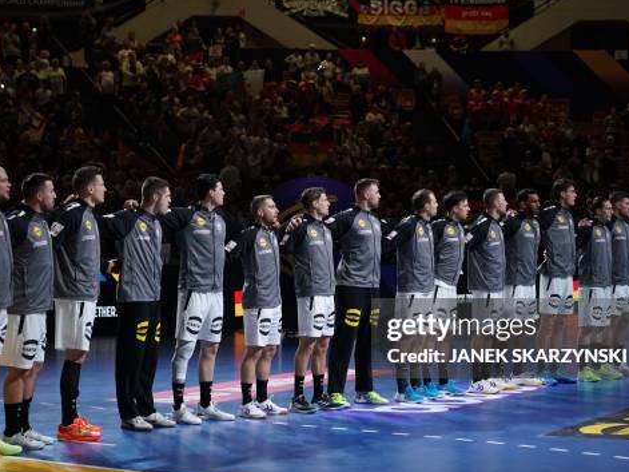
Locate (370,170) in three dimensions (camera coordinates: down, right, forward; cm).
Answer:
(-134, 115, 2572)

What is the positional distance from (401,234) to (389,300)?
7.94 m

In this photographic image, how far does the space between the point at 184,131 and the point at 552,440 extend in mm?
15684

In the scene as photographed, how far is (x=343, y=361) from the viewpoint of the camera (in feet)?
44.1

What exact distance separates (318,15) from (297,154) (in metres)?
5.99

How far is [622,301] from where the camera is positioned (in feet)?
53.9

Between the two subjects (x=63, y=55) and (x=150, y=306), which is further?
(x=63, y=55)

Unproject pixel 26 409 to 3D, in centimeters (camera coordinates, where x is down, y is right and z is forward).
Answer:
(151, -251, 1081)

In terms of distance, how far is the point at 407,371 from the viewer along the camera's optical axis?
14197 mm

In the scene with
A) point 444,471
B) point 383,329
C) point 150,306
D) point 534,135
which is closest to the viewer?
point 444,471

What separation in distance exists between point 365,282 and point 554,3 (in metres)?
20.4

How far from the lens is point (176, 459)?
407 inches

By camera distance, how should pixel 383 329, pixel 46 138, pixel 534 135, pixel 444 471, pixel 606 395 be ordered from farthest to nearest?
1. pixel 534 135
2. pixel 46 138
3. pixel 383 329
4. pixel 606 395
5. pixel 444 471

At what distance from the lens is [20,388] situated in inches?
423

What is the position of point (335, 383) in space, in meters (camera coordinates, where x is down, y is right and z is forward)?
(1.58, 0.23, 13.44)

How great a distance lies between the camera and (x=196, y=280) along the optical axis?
487 inches

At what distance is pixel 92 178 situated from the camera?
37.9ft

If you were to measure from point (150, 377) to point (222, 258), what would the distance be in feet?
4.71

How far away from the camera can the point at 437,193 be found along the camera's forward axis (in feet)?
84.4

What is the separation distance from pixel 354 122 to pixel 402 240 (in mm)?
14096

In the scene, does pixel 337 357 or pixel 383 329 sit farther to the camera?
pixel 383 329

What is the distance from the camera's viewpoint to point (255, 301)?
41.8 ft

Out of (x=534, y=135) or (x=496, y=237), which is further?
(x=534, y=135)
